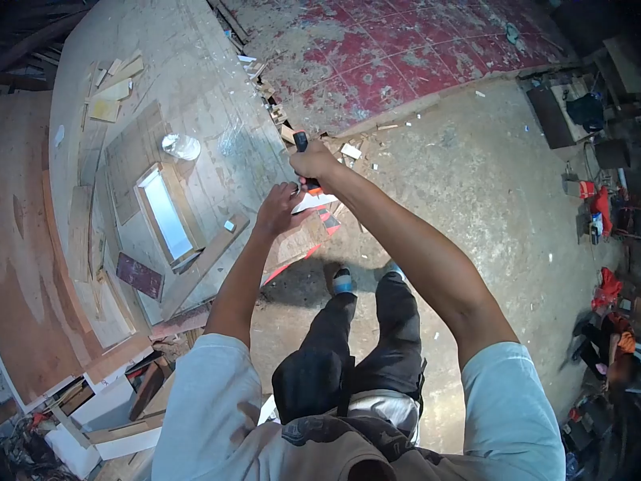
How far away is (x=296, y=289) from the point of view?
1390 millimetres

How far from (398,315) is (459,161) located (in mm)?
955

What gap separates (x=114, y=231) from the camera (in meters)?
0.62

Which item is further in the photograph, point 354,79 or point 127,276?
point 354,79

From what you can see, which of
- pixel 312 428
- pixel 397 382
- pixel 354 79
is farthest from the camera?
pixel 354 79

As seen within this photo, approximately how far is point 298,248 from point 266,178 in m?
0.19

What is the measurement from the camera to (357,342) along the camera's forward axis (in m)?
1.39

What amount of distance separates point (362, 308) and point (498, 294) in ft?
3.08

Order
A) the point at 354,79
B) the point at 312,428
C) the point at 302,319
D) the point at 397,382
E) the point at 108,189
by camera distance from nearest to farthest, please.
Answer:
the point at 312,428 < the point at 397,382 < the point at 108,189 < the point at 354,79 < the point at 302,319

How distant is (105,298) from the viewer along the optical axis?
25.30 inches

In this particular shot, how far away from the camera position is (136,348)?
1233 mm

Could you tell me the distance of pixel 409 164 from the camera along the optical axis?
122.5 cm

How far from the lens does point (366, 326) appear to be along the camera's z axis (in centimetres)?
136.8

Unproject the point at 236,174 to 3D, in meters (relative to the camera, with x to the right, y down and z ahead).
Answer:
(-0.214, -0.171, 0.593)

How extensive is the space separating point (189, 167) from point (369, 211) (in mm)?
549

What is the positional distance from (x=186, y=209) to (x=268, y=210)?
0.23 meters

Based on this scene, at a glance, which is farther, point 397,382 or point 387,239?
point 397,382

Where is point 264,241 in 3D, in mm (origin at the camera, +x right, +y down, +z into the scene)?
(-119, 2, 515)

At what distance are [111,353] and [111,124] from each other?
4.462 feet

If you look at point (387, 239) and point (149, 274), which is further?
point (149, 274)

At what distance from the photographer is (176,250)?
24.15 inches

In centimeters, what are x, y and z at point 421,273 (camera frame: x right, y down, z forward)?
(11.9, 3.8, 27.0)

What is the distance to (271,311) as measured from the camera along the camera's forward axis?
55.47 inches
